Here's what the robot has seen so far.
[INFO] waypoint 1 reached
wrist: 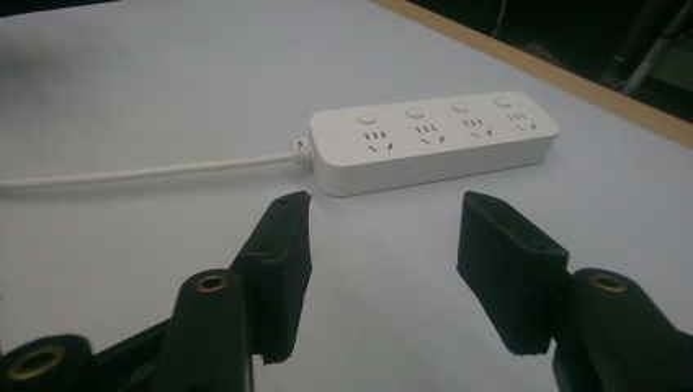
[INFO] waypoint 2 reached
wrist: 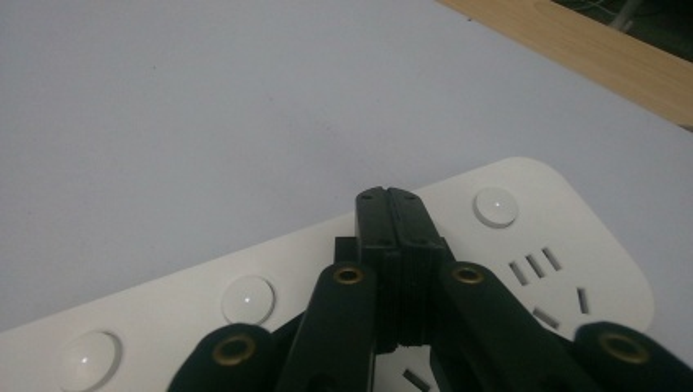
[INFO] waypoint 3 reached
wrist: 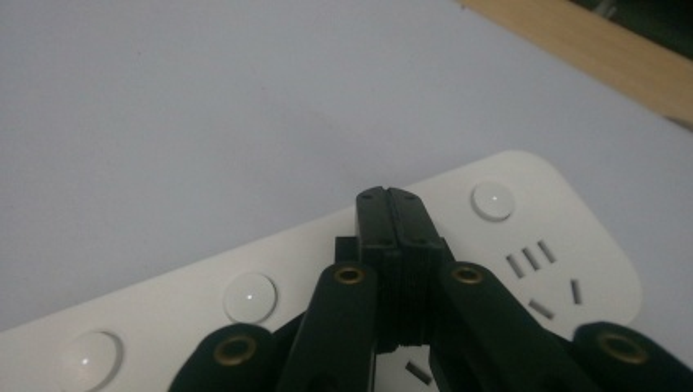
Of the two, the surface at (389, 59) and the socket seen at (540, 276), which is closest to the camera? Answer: the socket seen at (540, 276)
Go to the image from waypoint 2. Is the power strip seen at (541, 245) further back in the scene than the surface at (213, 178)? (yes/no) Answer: no
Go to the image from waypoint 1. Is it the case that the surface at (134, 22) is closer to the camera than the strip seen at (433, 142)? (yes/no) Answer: no
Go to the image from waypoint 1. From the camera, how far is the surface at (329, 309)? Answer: approx. 204 millimeters
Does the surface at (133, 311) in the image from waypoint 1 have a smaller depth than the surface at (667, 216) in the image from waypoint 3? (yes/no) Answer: no
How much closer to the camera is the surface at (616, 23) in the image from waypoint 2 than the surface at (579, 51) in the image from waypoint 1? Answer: 293 millimeters
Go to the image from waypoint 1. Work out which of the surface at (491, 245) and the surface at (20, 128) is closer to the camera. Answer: the surface at (491, 245)
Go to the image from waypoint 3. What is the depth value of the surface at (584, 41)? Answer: approx. 243 millimeters
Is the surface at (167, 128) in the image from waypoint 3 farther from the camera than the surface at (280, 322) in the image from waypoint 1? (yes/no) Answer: yes
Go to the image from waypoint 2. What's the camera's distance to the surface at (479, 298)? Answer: approx. 64 millimeters
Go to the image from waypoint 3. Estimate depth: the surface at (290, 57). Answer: approx. 195 millimeters
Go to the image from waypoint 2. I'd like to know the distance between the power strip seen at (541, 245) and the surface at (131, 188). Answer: approx. 165 millimeters
